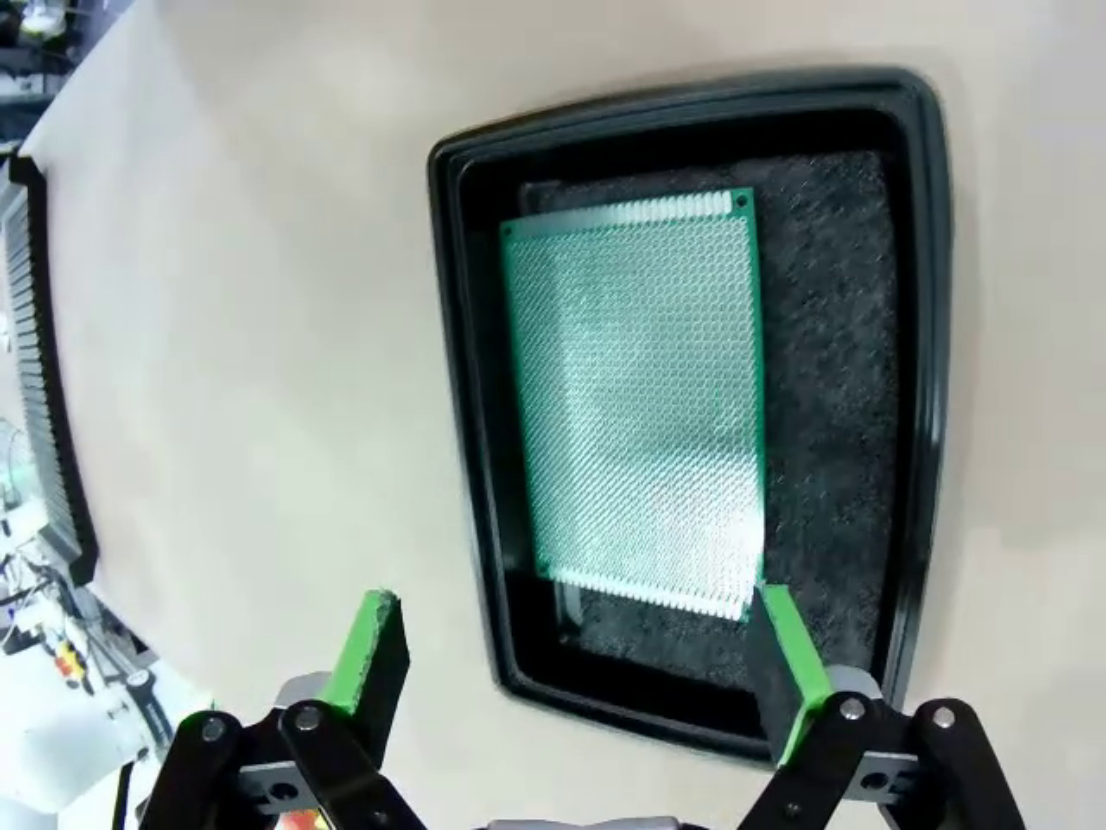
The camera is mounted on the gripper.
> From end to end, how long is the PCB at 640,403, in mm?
approximately 121 mm
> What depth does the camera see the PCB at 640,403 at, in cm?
approximately 17.5 cm
